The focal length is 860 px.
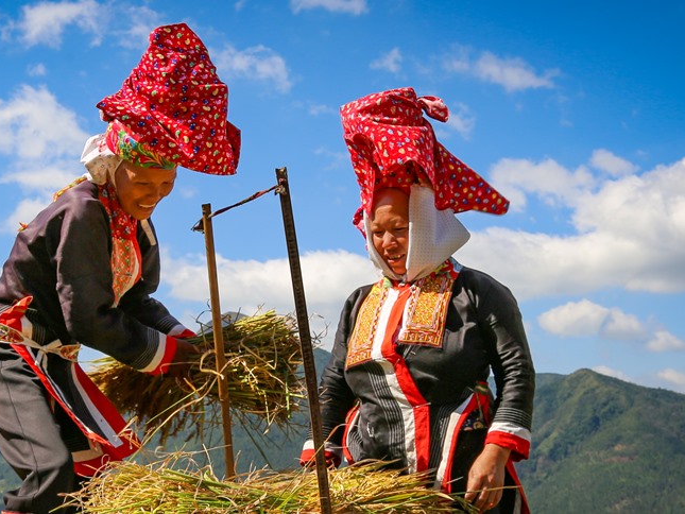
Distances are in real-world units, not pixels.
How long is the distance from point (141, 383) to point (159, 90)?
4.25 feet

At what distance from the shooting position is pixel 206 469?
95.5 inches

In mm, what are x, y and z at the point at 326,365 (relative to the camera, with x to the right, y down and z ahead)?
(-65, 442, 3505)

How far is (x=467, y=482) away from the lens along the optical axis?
9.72 feet

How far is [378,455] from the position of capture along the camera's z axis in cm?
314

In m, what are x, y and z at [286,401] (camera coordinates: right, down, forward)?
(-0.24, 0.61, 3.61)

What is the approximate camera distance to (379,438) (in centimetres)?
313

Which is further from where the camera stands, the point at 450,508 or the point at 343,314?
the point at 343,314

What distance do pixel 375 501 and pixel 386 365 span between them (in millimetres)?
732

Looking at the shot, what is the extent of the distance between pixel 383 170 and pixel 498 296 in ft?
2.03

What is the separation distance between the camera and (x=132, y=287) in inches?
149

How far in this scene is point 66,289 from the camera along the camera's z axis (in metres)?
3.23

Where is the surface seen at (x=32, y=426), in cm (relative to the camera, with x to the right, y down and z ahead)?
(-115, 63, 312)

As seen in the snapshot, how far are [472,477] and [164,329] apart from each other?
1546mm

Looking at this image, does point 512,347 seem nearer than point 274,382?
Yes

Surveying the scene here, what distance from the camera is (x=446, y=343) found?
309 centimetres

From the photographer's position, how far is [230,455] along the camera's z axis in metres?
2.82

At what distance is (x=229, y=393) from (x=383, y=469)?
2.61ft

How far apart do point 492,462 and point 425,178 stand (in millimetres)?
1047

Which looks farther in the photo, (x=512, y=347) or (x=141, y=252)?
(x=141, y=252)

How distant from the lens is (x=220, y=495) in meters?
2.33
